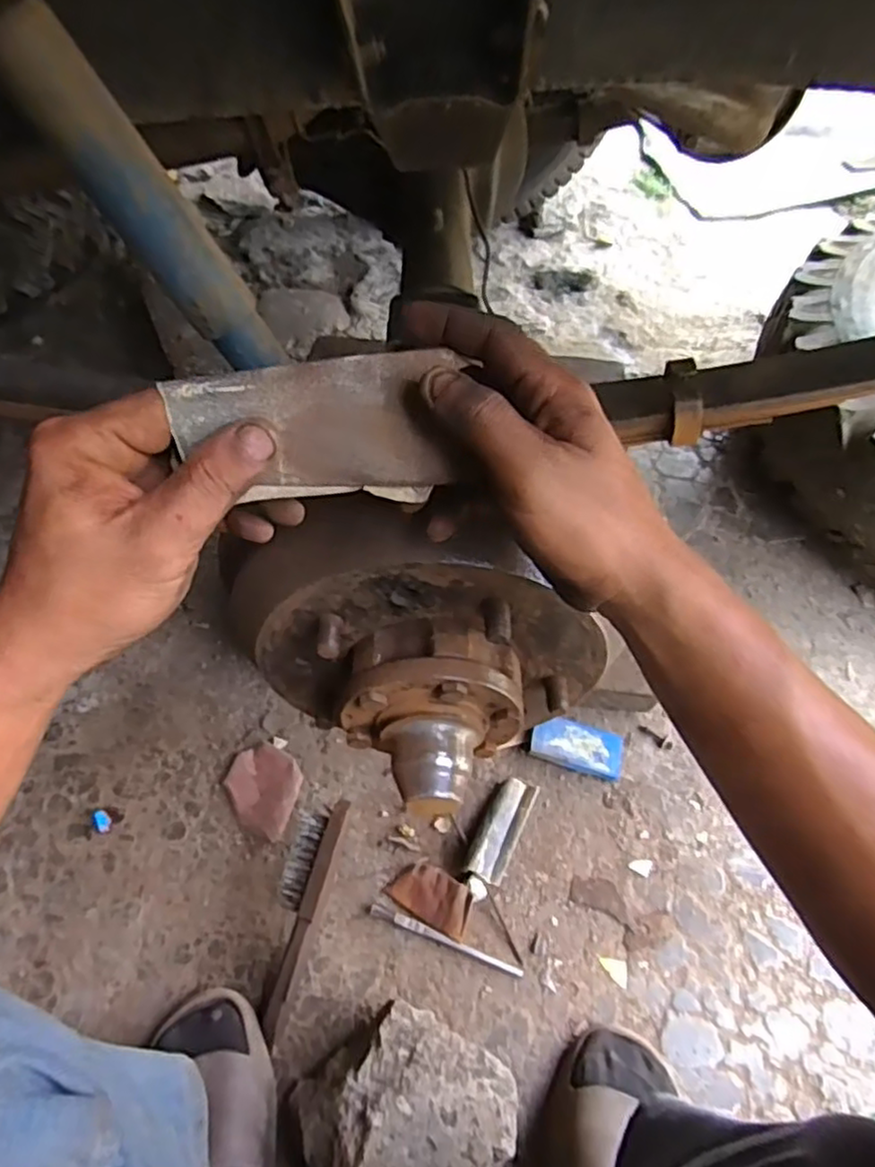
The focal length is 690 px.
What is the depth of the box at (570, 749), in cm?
84.2
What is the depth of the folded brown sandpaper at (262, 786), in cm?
82.0
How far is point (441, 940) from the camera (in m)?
0.729
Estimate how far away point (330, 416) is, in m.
0.290
